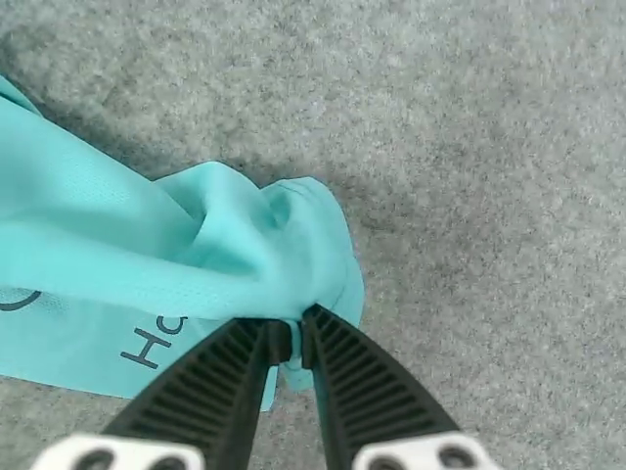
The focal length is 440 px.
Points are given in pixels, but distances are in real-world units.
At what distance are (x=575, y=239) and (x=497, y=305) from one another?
0.232ft

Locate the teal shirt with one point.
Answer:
(118, 255)

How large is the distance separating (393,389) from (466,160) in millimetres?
198

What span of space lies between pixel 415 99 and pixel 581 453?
27.5 centimetres

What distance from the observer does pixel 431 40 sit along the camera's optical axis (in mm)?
248

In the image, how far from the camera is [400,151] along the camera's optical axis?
250mm

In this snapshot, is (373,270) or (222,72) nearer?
(222,72)

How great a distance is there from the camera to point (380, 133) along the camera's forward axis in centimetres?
24.6

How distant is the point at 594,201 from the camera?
0.292 m

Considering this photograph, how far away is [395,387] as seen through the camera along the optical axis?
9.3 cm

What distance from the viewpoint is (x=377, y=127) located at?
0.245 m

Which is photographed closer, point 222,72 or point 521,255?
point 222,72

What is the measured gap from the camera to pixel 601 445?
0.317 meters

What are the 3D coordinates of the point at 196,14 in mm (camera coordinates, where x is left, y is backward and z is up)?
(61, -214, 107)

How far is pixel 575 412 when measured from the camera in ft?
1.009

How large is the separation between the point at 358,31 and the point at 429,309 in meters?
0.163

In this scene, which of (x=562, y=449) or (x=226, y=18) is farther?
(x=562, y=449)

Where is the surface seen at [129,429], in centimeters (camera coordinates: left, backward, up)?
(3.4, -7.9, -3.5)
